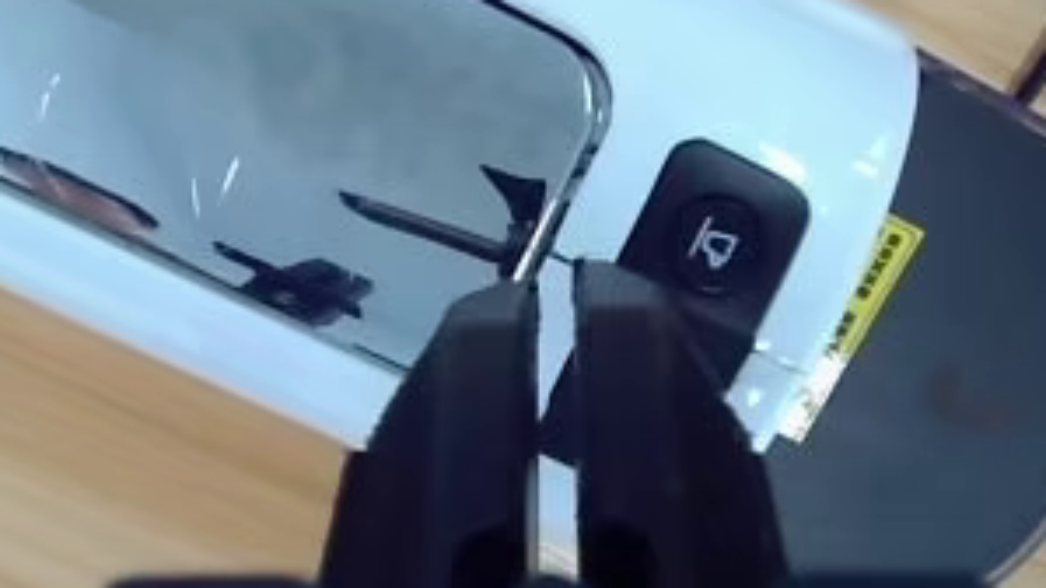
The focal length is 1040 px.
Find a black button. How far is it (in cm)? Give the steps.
Location: (718, 229)
Endpoints: (717, 194), (717, 295)
Size in the image = 295 - 194 = 101 px
True size ~ 1.3 cm
Depth = focal length * true size / size in the image = 1040 * 1.3 / 101 = 13.4 cm
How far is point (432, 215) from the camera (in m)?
0.13
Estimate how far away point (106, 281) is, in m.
0.14
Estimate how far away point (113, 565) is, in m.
0.39
